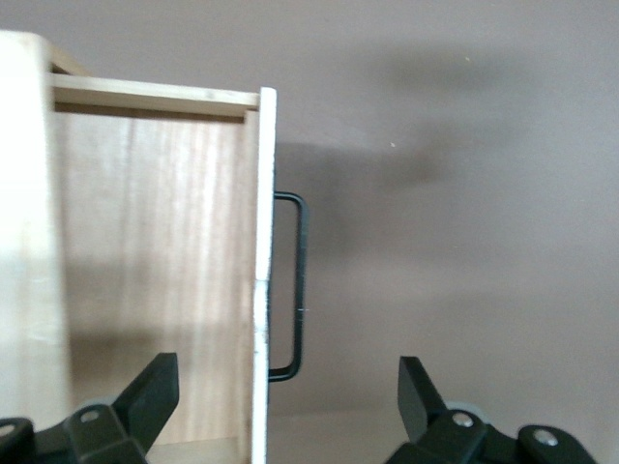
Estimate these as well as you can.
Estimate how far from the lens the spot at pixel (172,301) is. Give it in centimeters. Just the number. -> 29.1
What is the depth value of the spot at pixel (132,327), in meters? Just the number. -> 0.286
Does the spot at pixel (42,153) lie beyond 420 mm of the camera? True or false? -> false
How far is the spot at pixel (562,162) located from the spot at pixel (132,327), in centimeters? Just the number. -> 56.7
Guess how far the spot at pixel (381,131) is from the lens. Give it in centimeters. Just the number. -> 47.5
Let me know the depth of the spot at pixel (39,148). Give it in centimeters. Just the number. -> 22.4
